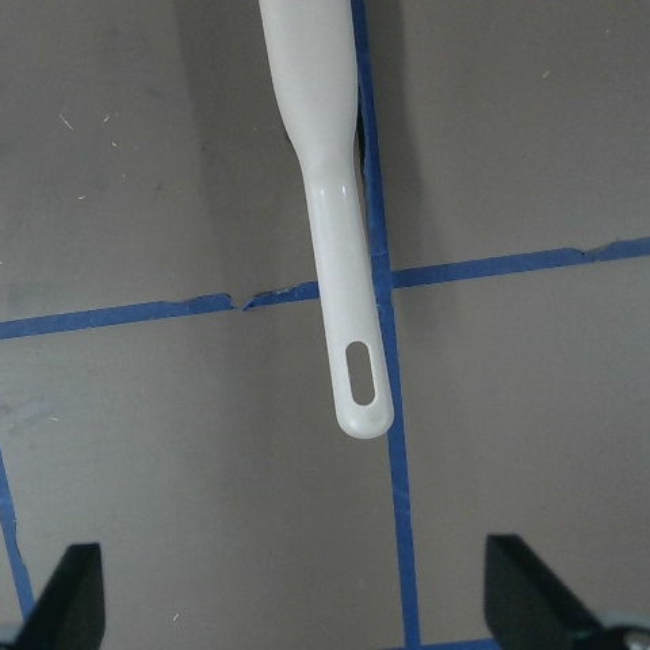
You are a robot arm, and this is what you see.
jaw alignment to the brush handle: right by 1 centimetre, up by 17 centimetres
the brush handle along-axis offset from the jaw tips: 13 centimetres
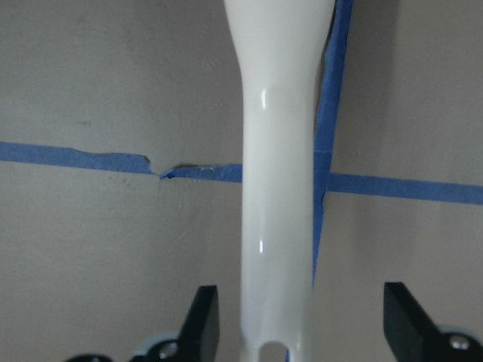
jaw alignment to the brush handle: left by 1 centimetre, up by 11 centimetres
